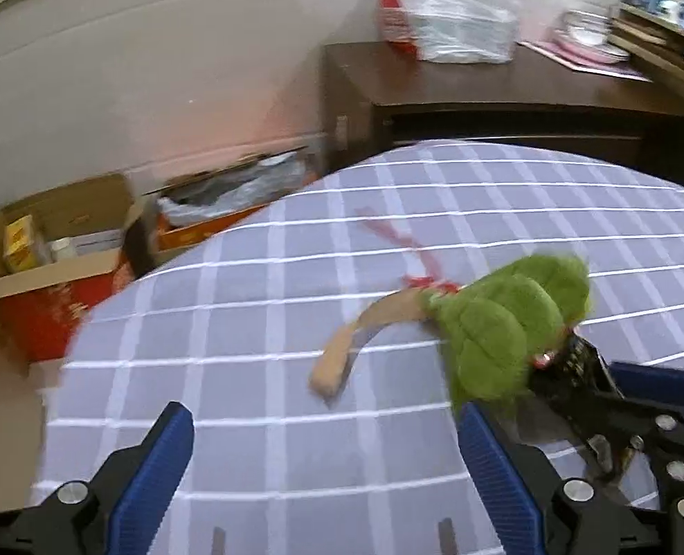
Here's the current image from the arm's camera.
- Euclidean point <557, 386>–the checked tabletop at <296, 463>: 10.7 centimetres
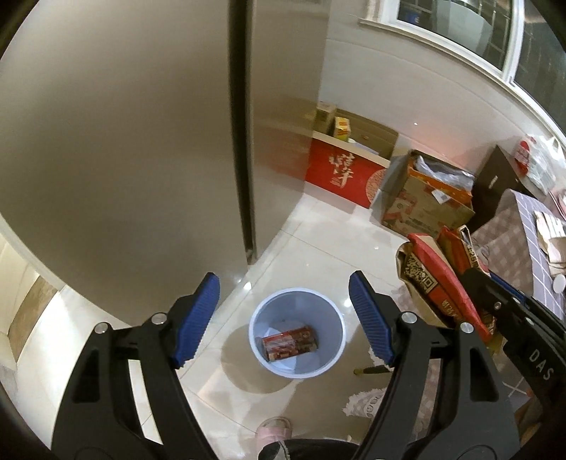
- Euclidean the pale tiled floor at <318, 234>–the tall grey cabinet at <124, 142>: 90.3 centimetres
